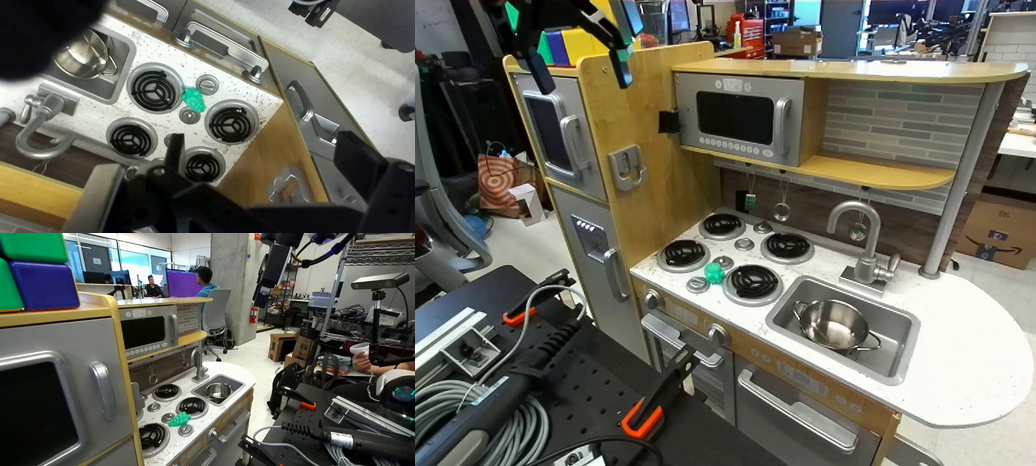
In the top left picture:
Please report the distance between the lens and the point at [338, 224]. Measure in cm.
8.4 centimeters from the camera.
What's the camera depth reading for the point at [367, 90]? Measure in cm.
Approximately 125.6 centimeters.
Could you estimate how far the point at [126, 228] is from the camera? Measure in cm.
Approximately 9.7 centimeters.
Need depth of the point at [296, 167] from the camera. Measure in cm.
About 52.0 centimeters from the camera.
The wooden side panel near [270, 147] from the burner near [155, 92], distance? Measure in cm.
Straight line: 29.6 centimeters.
